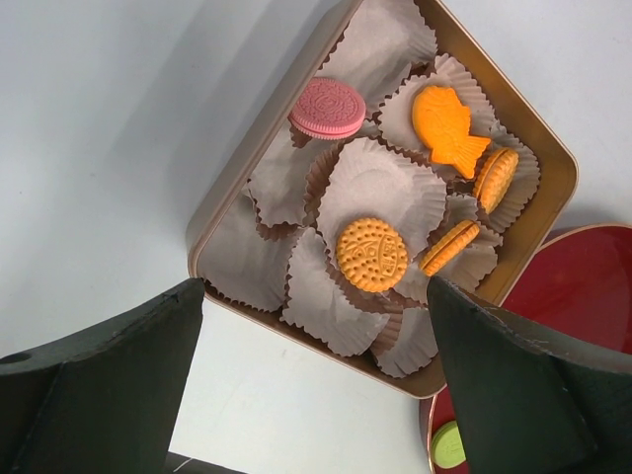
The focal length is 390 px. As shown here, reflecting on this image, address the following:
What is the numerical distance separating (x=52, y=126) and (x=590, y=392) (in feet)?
0.772

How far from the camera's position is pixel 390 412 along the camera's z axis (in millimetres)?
317

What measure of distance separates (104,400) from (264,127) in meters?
0.141

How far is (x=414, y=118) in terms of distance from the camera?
24.7 centimetres

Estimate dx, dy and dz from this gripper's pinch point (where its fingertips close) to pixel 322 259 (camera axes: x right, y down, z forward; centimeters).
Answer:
(0.4, -0.6, 9.1)

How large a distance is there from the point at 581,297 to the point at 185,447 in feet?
1.184

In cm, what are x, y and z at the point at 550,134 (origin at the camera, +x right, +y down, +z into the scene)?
(13.7, -6.2, 22.7)

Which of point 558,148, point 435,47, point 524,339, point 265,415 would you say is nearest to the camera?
point 524,339

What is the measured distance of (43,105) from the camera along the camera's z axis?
0.621 ft

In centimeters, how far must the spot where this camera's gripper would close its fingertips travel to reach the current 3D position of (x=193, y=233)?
8.3

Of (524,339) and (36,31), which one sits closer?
(524,339)

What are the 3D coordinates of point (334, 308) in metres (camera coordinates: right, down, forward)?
(0.010, 0.045, 0.253)

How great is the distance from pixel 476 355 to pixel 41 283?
22.0cm

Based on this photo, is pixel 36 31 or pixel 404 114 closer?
pixel 36 31

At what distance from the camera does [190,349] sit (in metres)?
0.134

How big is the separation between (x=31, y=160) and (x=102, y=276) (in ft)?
0.229

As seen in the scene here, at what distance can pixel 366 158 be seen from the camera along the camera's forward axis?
24.5 cm

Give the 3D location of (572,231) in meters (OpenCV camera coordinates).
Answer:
(0.198, -0.007, 0.300)

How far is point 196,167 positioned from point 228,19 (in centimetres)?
8.2

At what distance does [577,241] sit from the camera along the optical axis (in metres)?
0.333

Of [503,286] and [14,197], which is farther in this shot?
[503,286]

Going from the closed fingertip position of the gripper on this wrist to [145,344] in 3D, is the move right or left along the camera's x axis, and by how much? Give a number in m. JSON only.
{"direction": "left", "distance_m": 0.044}

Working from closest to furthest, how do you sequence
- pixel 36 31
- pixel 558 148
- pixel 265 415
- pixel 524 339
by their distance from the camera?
pixel 524 339
pixel 36 31
pixel 558 148
pixel 265 415

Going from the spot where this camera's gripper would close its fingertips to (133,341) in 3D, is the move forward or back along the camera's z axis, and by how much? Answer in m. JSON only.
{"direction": "back", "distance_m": 0.056}

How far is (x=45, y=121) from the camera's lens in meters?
0.191

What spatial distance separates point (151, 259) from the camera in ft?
0.736

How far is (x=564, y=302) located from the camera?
0.350 m
